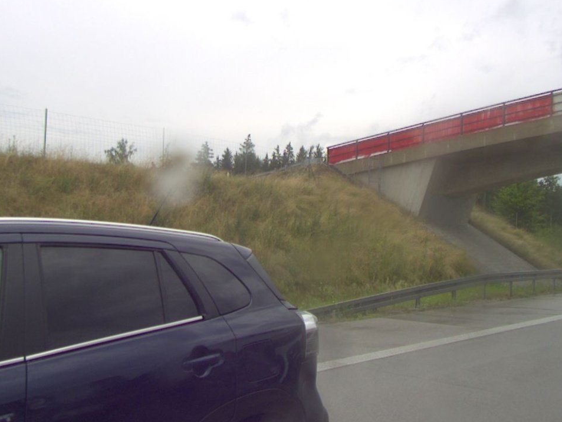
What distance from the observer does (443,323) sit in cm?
1205

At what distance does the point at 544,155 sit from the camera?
29.8m

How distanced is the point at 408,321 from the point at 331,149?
23.7 metres

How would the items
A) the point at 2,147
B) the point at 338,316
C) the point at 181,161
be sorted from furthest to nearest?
the point at 181,161 > the point at 2,147 > the point at 338,316

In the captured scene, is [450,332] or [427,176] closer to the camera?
[450,332]

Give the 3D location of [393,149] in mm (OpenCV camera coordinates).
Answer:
(5822, -3133, 32608)

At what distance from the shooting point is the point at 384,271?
69.9 feet

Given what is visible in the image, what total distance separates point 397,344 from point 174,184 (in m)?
12.3

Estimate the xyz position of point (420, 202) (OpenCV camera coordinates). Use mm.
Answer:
(7010, -404, 31568)

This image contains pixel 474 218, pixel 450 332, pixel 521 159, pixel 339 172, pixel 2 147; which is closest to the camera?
pixel 450 332

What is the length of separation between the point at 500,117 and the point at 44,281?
2870 centimetres

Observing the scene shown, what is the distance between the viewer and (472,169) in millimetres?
31978

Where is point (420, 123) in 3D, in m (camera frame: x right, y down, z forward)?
(7.03, -4.29, 31.72)

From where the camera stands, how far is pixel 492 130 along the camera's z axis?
95.6 ft

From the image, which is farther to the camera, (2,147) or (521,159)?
(521,159)

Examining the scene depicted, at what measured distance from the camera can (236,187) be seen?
2239 centimetres

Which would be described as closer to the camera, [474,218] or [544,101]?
[544,101]

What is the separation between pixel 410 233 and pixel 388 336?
1664 centimetres

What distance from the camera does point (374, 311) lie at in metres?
14.1

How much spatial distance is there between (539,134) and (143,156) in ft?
59.3

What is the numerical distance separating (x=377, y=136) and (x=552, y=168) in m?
8.48

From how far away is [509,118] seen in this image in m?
28.9

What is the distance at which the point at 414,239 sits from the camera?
1024 inches
